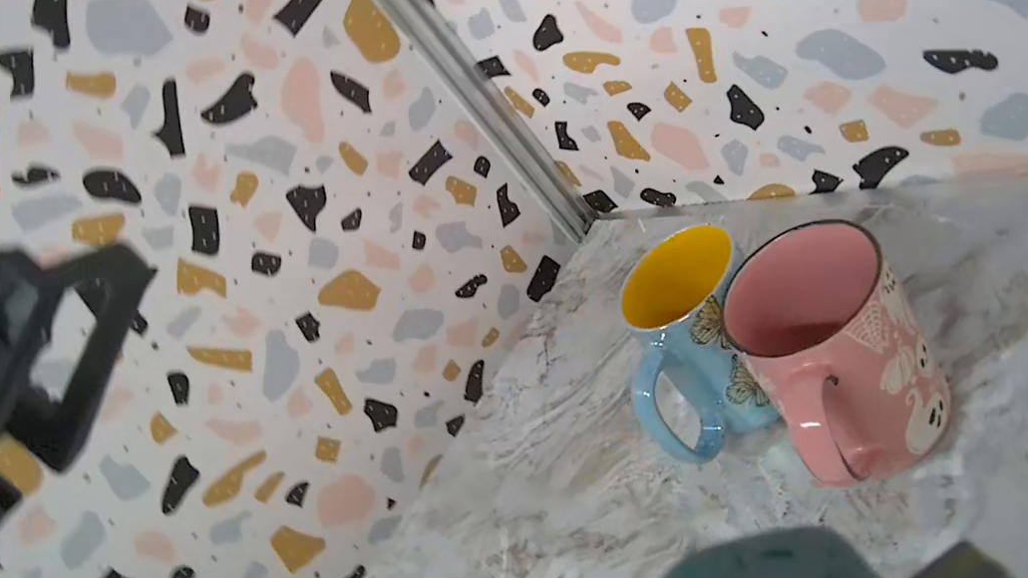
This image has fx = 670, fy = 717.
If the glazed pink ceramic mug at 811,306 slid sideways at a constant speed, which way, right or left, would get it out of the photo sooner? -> right
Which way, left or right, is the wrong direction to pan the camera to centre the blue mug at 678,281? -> left
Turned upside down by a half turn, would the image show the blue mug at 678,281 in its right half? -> no
